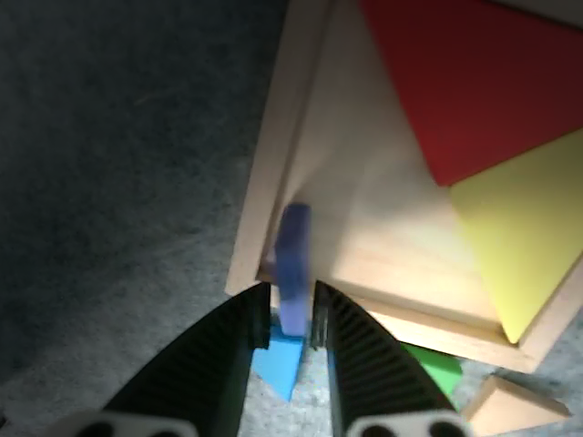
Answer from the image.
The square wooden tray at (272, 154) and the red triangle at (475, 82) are 6.2 cm apart.
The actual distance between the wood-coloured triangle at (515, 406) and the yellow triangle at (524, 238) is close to 7.9 cm.
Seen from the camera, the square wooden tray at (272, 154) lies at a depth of 13.0 cm.
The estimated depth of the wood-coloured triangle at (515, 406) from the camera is 16.7 cm.
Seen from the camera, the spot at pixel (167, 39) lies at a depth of 12.4 cm.
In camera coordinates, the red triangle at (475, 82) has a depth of 11.4 cm.
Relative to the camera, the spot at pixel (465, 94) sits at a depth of 11.6 cm.
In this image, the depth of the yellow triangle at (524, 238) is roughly 13.4 cm.
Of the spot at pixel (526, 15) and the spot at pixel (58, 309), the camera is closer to the spot at pixel (526, 15).
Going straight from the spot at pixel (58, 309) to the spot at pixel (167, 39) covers 12.0 cm.
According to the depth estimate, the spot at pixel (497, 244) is 13.5 cm from the camera.
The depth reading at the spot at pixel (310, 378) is 18.1 cm.
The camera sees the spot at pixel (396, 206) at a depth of 14.0 cm.
